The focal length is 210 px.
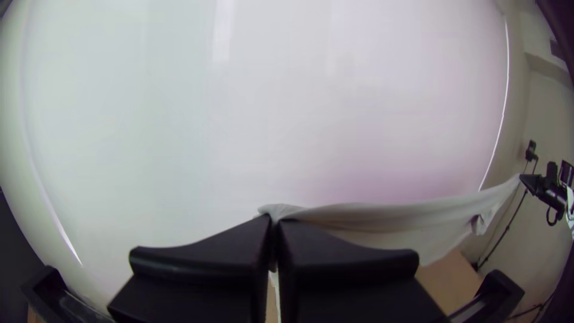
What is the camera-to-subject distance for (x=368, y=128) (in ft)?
1.28

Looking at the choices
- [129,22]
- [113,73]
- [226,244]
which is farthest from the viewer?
[113,73]

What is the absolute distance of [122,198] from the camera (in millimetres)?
390

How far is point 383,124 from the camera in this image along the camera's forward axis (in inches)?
15.35

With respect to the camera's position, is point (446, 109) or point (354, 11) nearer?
point (354, 11)

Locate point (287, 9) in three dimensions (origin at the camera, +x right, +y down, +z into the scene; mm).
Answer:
(24, -265, 280)

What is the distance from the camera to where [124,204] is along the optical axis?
397mm

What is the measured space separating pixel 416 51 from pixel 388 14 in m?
0.11

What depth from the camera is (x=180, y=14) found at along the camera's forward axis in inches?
10.20

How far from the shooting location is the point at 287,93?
345 millimetres

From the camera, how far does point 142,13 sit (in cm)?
24.1

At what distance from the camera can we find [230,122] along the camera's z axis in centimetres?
35.5

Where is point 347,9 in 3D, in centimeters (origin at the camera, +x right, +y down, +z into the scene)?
(13.5, -28.5, 28.4)

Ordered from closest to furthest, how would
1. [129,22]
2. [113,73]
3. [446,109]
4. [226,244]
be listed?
[226,244] < [129,22] < [113,73] < [446,109]

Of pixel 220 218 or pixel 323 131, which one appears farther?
pixel 220 218

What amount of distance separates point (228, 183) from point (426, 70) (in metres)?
0.51

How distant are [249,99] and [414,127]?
0.38 metres

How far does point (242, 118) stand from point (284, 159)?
11.3cm

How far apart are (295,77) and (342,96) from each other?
96 millimetres

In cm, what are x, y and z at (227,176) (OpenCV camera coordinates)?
(-9.1, 2.5, 40.0)

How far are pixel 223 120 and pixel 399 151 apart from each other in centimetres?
39.5

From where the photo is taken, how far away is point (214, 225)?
0.45 m

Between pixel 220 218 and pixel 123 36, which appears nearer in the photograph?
pixel 123 36
